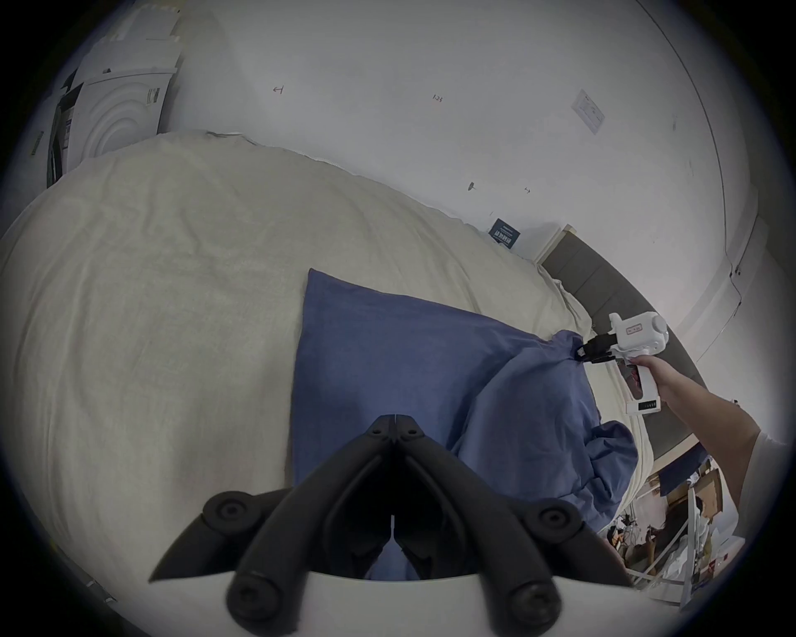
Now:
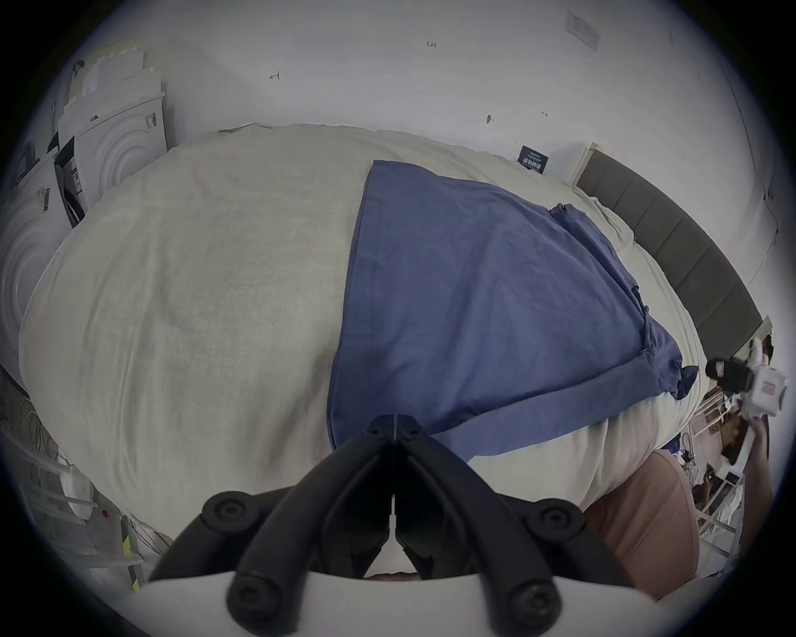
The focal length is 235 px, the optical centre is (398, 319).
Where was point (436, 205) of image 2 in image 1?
[388, 297]
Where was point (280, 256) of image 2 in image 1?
[191, 350]
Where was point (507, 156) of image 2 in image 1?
[479, 226]
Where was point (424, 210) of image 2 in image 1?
[372, 305]
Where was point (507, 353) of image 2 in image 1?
hidden
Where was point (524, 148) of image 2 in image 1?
[498, 221]
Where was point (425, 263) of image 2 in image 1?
[355, 391]
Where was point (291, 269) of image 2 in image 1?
[199, 374]
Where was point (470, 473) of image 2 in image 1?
on the gripper
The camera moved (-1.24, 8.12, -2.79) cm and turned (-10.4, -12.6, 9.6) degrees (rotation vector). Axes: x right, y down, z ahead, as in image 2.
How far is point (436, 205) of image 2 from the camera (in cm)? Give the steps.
Match in image 1: (388, 297)
Lens distortion: too large to triangulate
Depth ≈ 31.1 cm
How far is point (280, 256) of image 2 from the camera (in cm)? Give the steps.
Match in image 1: (191, 350)
Lens distortion: too large to triangulate
Depth ≈ 20.3 cm
